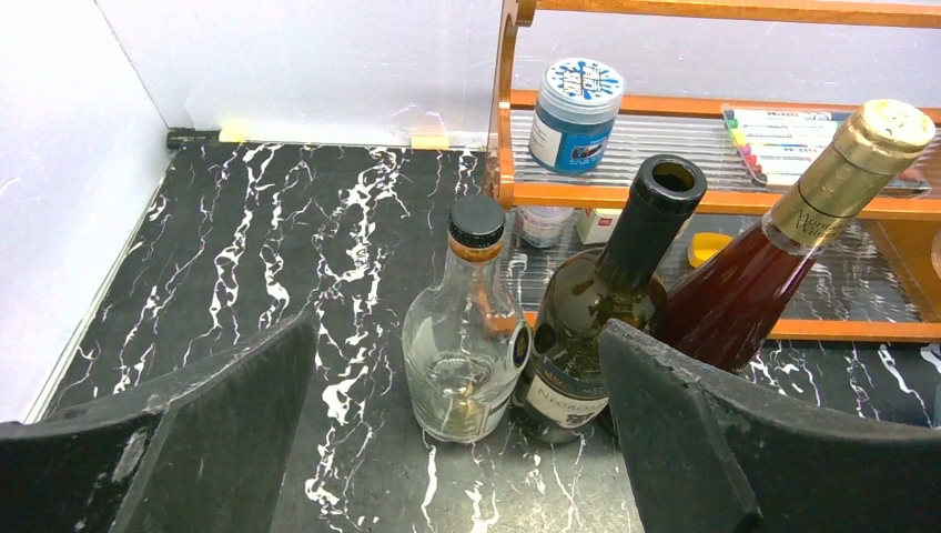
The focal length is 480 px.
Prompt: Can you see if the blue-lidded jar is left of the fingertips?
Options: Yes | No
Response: No

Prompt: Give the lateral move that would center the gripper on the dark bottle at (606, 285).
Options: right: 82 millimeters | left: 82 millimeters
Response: right: 82 millimeters

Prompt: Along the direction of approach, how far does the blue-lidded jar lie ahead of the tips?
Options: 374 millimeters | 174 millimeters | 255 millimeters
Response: 255 millimeters

